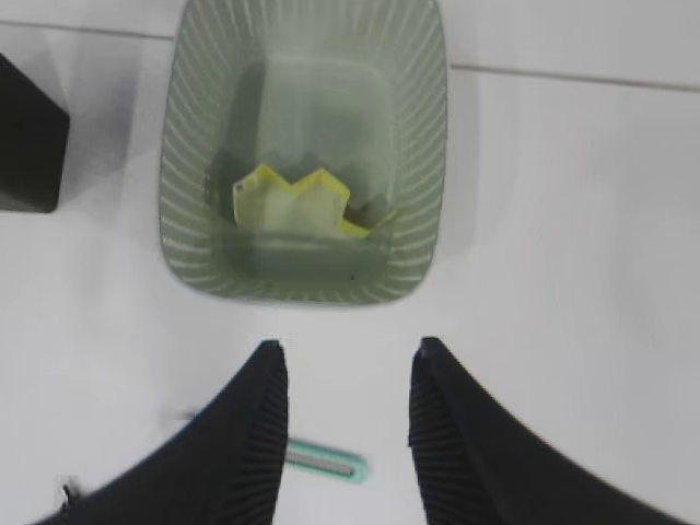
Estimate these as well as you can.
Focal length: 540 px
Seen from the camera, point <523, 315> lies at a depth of 0.377 m.
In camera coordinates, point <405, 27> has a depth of 0.355 m.
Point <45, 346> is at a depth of 0.350 m.
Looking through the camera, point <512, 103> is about 0.403 m away.
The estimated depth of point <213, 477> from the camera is 0.069 m.
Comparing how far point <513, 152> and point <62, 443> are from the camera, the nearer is point <62, 443>.
